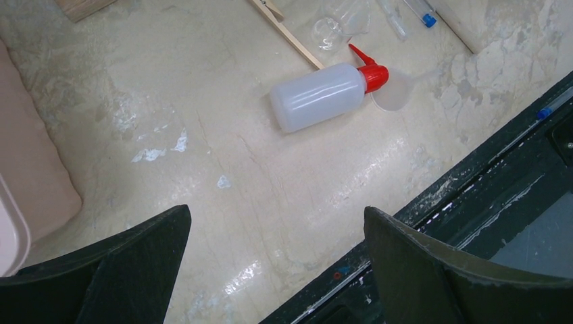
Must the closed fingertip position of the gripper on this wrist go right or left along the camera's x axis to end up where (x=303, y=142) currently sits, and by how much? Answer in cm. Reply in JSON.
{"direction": "right", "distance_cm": 2.4}

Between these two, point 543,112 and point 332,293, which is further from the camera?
point 543,112

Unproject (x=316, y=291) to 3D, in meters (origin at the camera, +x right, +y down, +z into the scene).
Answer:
(0.036, 0.177, 0.399)

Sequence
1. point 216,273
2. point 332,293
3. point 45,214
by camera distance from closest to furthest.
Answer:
point 45,214 < point 216,273 < point 332,293

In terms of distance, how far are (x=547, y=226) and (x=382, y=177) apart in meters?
0.295

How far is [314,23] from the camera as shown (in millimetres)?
383

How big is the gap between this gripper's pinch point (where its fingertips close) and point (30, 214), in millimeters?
225

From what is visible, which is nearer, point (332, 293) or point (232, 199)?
point (232, 199)

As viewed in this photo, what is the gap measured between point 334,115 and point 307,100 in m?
0.046

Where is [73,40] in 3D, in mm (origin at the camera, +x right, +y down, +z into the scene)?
(-248, -141, 330)

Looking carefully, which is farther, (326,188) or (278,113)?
(326,188)

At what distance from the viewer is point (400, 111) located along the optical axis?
0.412 m

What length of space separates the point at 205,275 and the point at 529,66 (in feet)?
1.869

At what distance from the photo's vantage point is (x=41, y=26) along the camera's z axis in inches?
12.74

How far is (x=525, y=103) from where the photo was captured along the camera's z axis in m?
0.452

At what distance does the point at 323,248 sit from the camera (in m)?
0.398

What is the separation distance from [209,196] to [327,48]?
24.6cm

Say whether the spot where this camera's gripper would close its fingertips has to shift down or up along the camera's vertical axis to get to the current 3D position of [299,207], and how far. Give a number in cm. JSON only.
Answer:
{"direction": "down", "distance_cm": 3.4}

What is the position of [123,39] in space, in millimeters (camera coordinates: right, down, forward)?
(-197, -146, 340)

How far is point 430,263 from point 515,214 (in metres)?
0.486

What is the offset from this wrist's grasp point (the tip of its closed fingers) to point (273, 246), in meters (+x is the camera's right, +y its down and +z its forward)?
(-0.015, 0.086, 0.236)

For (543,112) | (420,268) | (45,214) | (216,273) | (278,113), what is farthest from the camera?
(543,112)

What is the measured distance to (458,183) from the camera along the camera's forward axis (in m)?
0.434

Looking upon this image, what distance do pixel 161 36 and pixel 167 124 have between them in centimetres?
10.6

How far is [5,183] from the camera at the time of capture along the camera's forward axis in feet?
0.678

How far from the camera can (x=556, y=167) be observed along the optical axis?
459 millimetres

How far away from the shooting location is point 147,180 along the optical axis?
1.153ft
